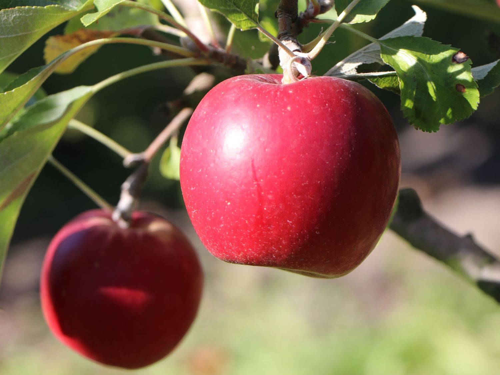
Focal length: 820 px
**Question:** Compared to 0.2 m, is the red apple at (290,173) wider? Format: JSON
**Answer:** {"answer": false}

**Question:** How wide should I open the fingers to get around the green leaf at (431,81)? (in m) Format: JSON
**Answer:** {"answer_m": 0.034}

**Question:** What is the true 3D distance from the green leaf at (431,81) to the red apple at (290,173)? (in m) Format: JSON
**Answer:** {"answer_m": 0.056}

